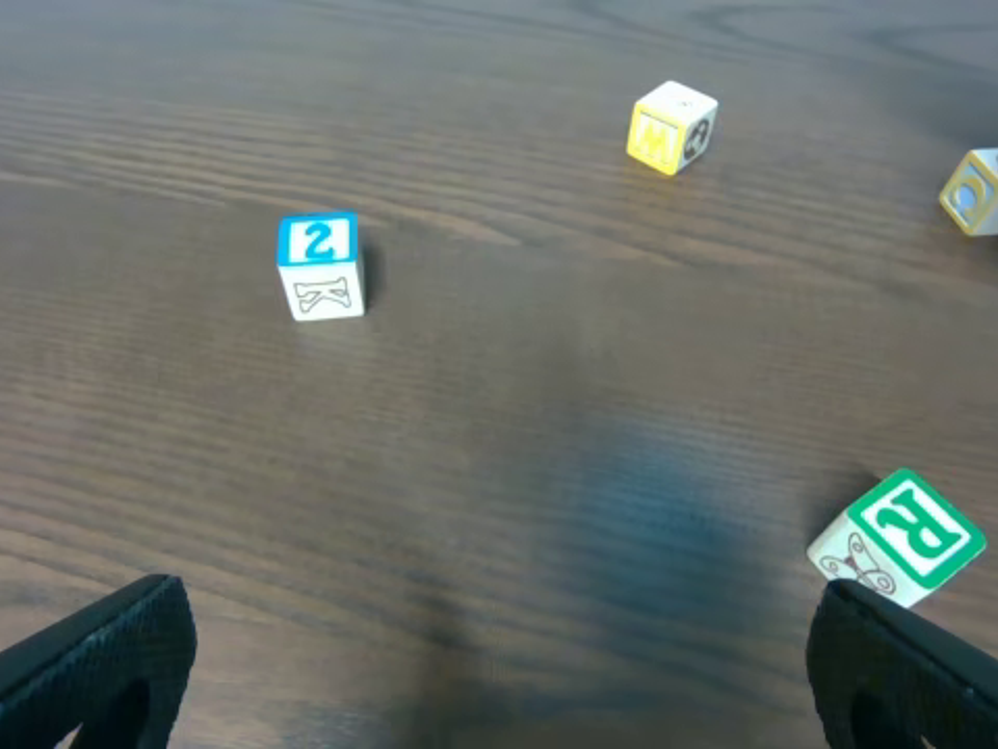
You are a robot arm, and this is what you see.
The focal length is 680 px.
- How far from the tips of my gripper is the green block at column 897, row 541 (centimeters)? Just the number.
= 15.0
- How far must I push the gripper forward so the fingertips line up with the yellow block at column 670, row 132 (centimeters)? Just the number.
= 27.3
- left/right + up/down from the tool axis to the blue-and-yellow block at column 990, row 190
Report lengths in centimeters. Just the number. Use signs: + is left and up.
= -22.4, 1.4
- find the forward offset of the blue-and-yellow block at column 990, row 190 from the fingertips along the gripper's axis
Report lengths in centimeters. Just the number.
= 23.9
- how to center the jaws on the yellow block at column 670, row 132? left or right, up or down, how much
Report lengths in centimeters. Just the number. Positive means left and up.
= -8.4, 3.5
